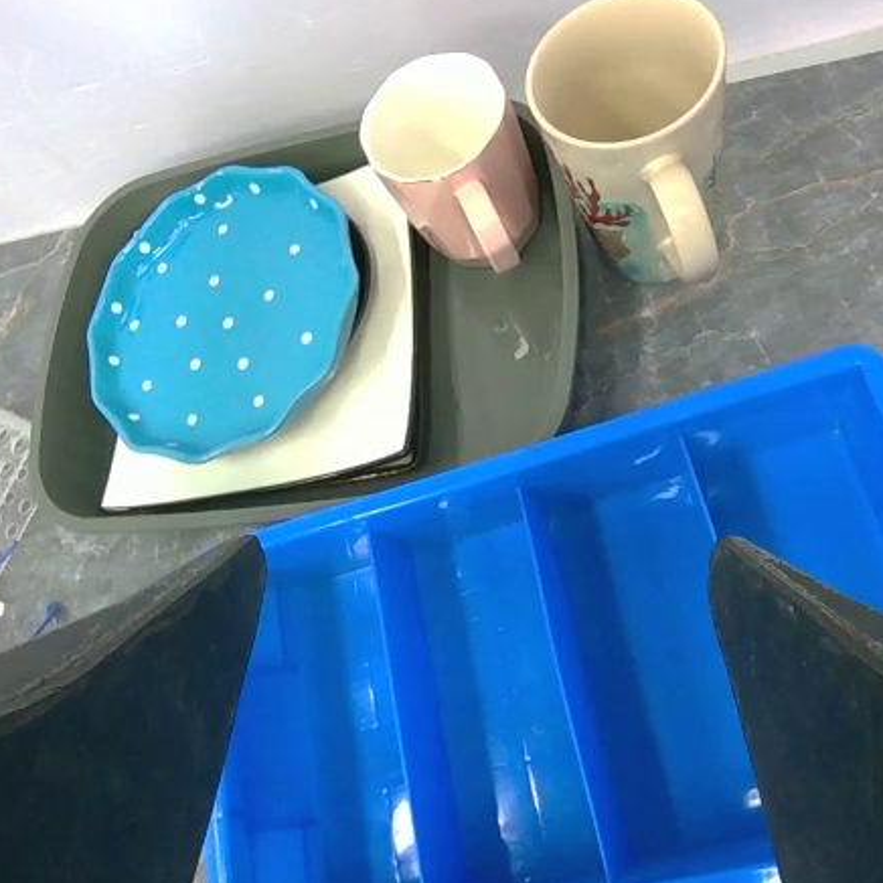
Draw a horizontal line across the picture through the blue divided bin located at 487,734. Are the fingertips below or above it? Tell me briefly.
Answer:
The fingertips appear above the blue divided bin located at 487,734 in the picture.
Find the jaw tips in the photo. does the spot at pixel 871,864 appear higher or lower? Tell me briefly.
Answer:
The spot at pixel 871,864 is lower in the photo.
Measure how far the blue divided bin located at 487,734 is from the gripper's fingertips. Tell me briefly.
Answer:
The fingertips are 29.4 centimetres from the blue divided bin located at 487,734.
